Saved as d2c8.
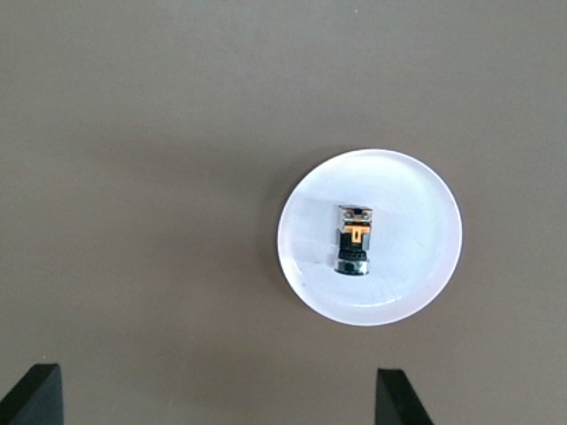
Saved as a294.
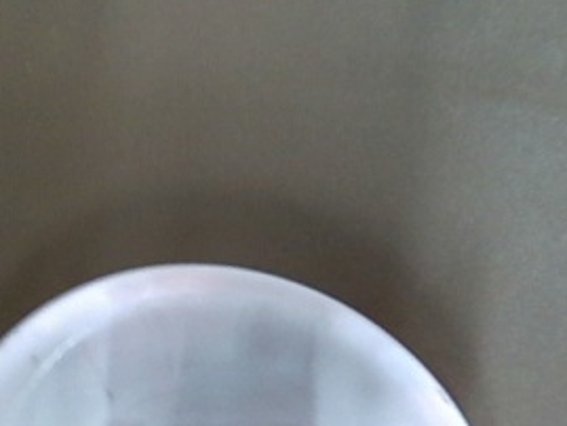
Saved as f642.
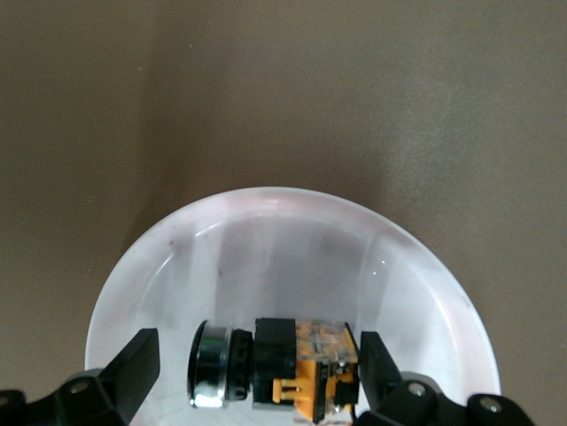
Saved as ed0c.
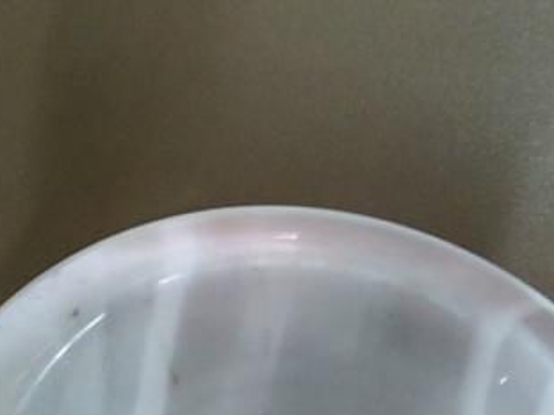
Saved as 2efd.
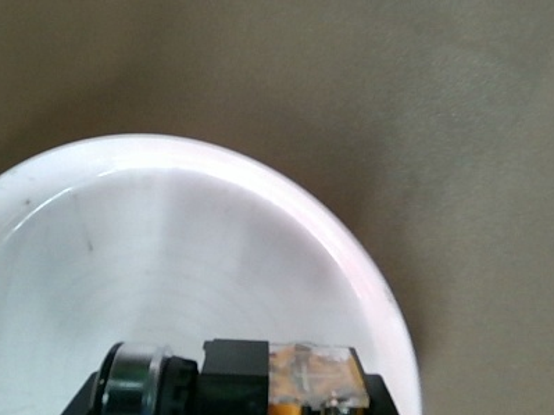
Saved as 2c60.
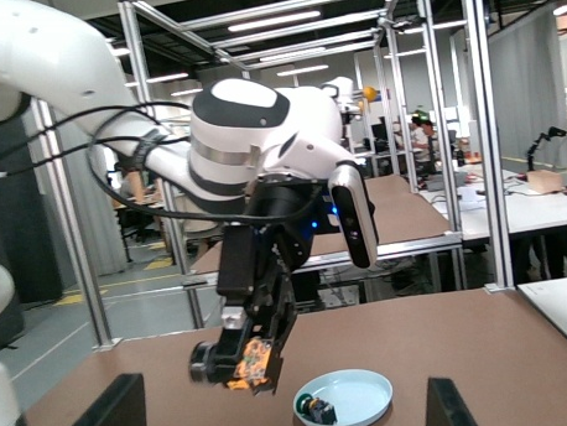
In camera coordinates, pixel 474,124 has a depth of 48.0 in.
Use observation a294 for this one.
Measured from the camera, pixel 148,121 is 10.2 in away.
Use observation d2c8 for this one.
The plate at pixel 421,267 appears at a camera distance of 22.3 in.
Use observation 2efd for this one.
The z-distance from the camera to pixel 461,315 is 7.3 in.
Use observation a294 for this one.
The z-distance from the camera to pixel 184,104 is 10.2 in.
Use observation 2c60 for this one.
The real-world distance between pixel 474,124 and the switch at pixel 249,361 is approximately 39.8 in.
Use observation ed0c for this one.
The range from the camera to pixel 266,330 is 6.2 in.
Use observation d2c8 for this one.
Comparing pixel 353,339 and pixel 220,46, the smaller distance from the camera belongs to pixel 220,46.
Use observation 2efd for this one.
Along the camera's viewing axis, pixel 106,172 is 7.5 in out.
